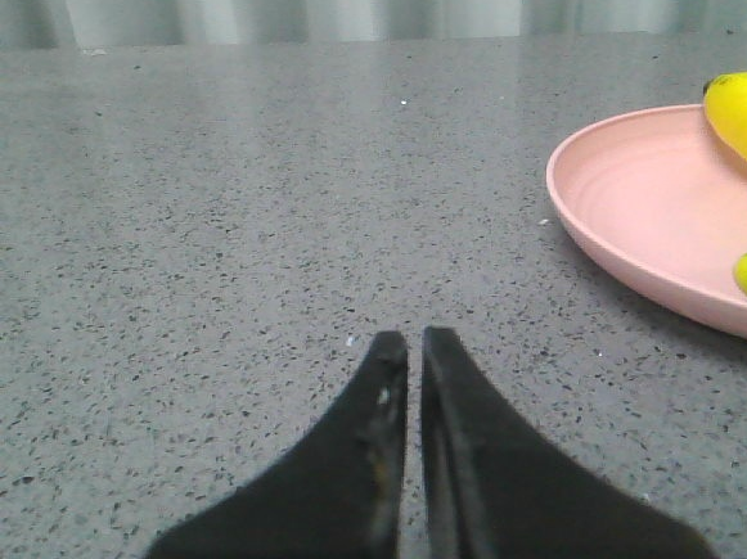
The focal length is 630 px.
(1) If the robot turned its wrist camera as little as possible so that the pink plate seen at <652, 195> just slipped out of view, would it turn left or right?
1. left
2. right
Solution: 1. left
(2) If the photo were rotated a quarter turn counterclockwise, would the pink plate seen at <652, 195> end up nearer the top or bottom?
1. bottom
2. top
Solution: 2. top
